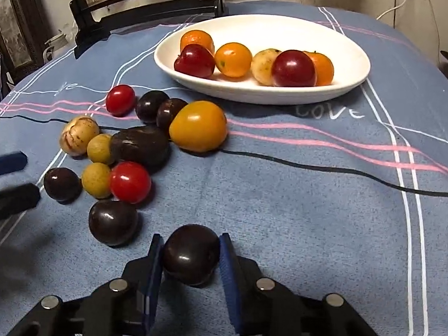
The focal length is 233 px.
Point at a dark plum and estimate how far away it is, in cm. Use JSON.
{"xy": [191, 256], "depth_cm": 10.4}
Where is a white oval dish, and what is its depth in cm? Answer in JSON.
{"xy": [358, 48], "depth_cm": 19.1}
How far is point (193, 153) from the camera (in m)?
0.172
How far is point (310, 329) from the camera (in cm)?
6.3
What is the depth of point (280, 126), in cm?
16.7
